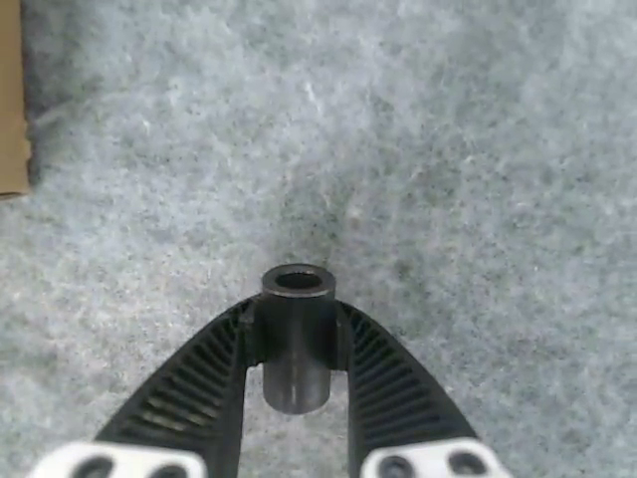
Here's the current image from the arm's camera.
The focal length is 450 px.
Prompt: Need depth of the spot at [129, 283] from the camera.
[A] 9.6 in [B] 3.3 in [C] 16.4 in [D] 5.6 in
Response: D

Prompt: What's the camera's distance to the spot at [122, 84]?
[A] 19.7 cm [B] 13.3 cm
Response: B

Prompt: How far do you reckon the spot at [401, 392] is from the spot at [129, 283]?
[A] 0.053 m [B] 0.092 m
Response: B

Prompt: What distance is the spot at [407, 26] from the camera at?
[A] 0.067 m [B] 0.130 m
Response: B

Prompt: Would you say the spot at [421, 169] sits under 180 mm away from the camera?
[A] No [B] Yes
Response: B

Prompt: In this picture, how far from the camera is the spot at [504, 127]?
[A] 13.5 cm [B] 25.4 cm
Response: A

